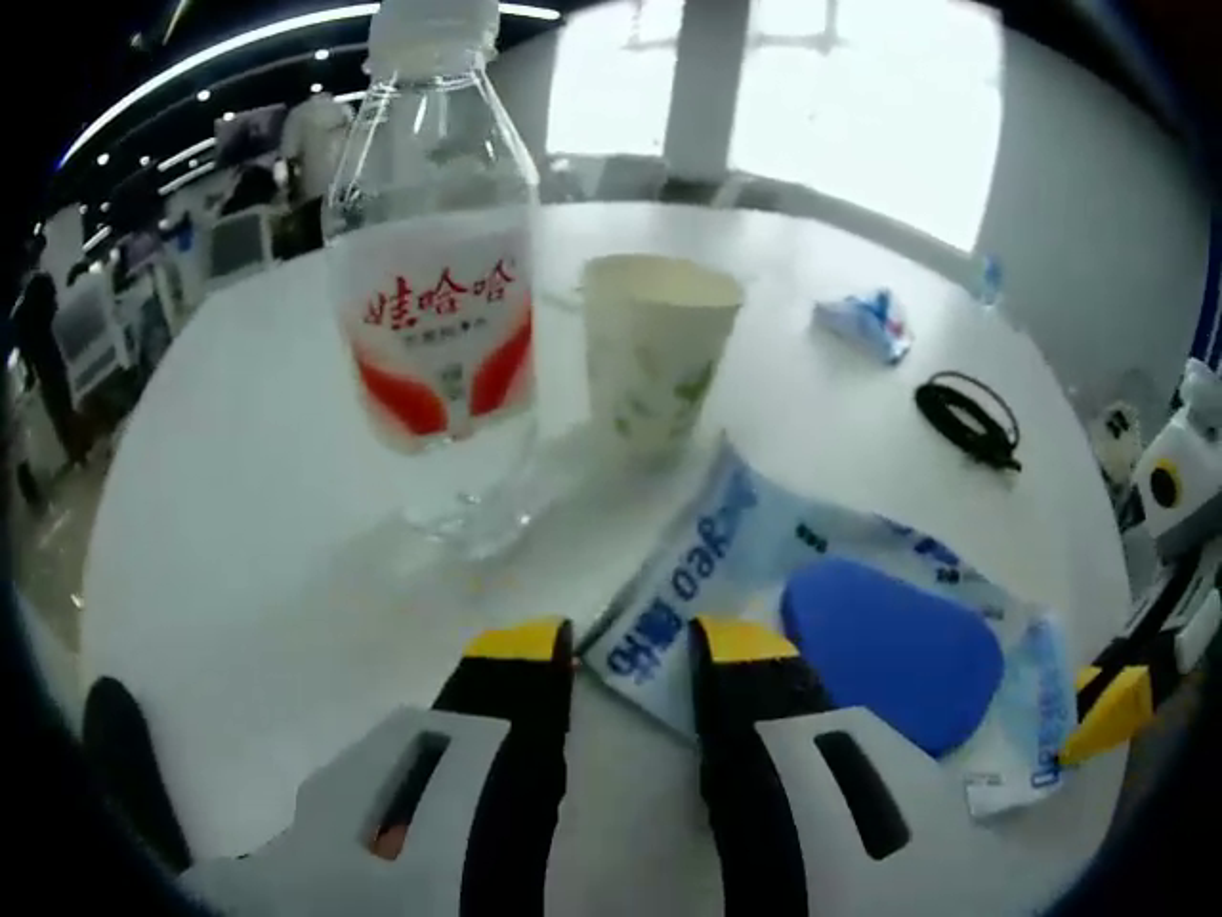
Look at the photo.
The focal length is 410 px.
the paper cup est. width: 54 mm
